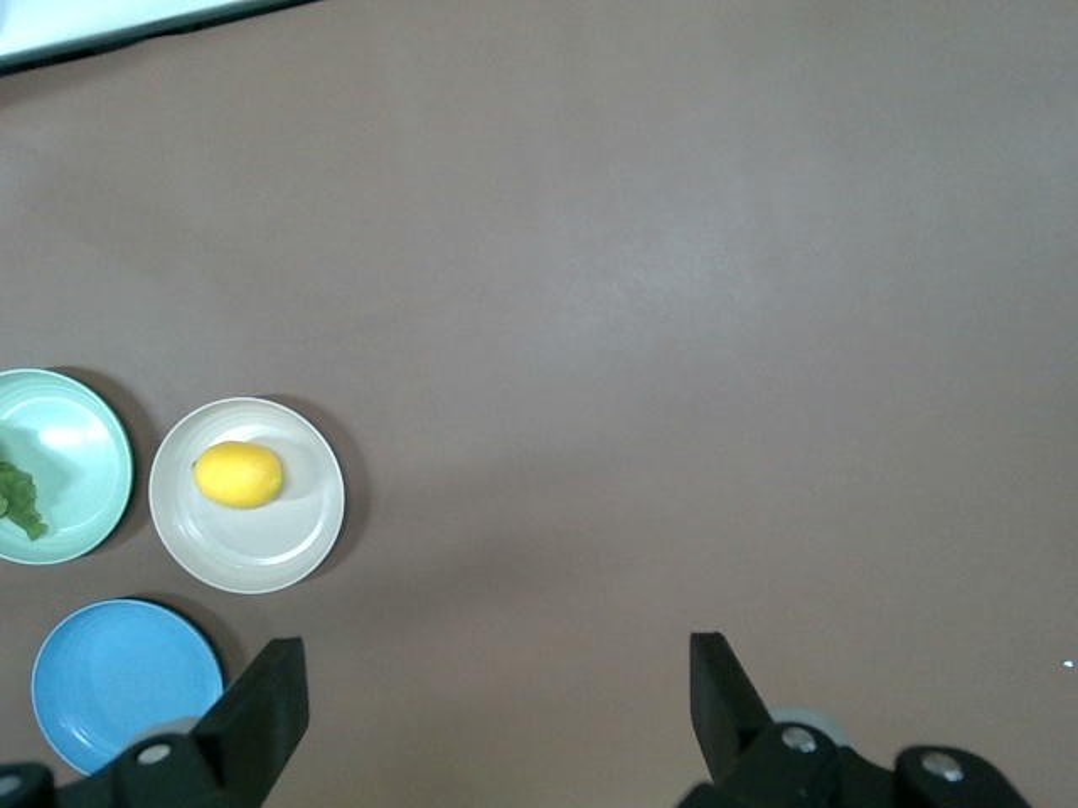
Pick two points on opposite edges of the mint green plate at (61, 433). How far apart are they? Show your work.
Real span: about 18.9 cm
Edges: (66, 376), (66, 559)
Span in the image = 559 - 376 = 183 px
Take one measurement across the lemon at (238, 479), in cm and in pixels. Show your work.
Real span: about 6.3 cm
Edges: (238, 441), (238, 507)
Span in the image = 507 - 441 = 66 px
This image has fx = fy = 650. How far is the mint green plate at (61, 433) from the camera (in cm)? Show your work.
Depth = focal length * real span / span in the image = 650 * 18.9 / 183 = 67.1 cm
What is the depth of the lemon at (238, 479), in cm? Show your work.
Depth = focal length * real span / span in the image = 650 * 6.3 / 66 = 62.0 cm
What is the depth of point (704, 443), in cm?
64.9
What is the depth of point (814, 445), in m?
0.644
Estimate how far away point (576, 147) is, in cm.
63.2
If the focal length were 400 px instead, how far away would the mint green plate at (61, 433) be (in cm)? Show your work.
Depth = focal length * real span / span in the image = 400 * 18.9 / 183 = 41.3 cm
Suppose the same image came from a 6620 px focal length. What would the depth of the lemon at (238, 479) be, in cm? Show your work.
Depth = focal length * real span / span in the image = 6620 * 6.3 / 66 = 631.9 cm
